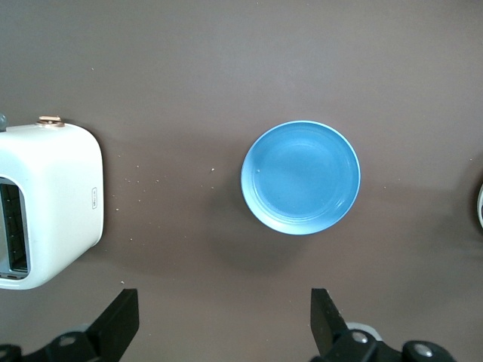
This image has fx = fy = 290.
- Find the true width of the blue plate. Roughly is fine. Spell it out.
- twenty centimetres
